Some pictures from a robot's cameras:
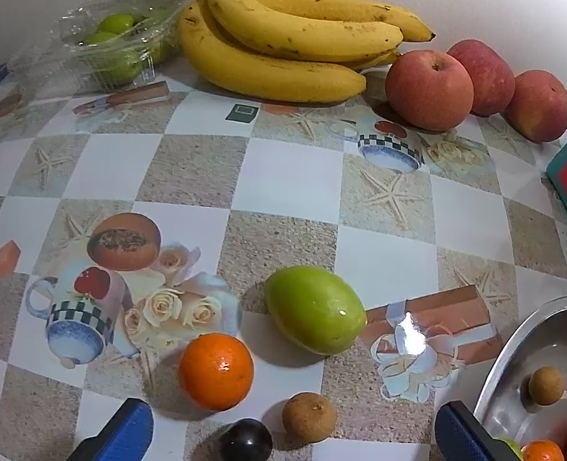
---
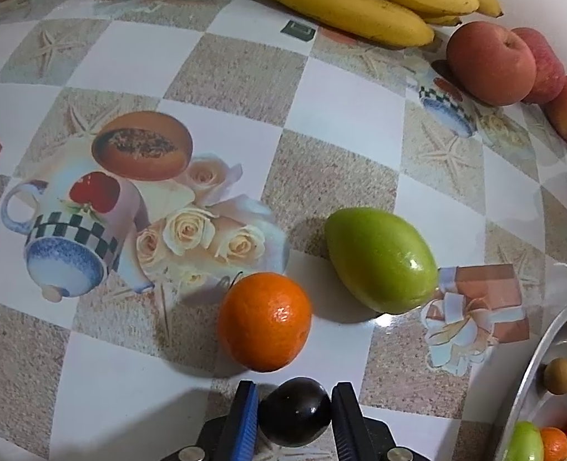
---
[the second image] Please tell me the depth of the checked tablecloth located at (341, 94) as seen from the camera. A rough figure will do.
7 inches
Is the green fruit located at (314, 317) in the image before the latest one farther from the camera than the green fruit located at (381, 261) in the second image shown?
Yes
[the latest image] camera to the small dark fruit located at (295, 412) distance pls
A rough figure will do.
4 inches
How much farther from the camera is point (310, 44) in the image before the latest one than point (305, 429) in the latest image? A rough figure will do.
5 inches
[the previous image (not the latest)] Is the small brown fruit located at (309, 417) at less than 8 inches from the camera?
Yes
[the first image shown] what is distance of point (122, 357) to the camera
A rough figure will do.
6 inches
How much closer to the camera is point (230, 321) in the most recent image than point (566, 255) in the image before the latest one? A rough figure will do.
4 inches
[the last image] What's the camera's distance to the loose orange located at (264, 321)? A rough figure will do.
4 inches
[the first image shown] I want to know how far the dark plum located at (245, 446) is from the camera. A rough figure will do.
5 inches
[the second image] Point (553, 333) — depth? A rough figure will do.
5 inches
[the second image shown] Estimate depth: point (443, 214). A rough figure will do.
7 inches
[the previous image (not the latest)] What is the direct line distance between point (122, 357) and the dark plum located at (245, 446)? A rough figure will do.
3 inches
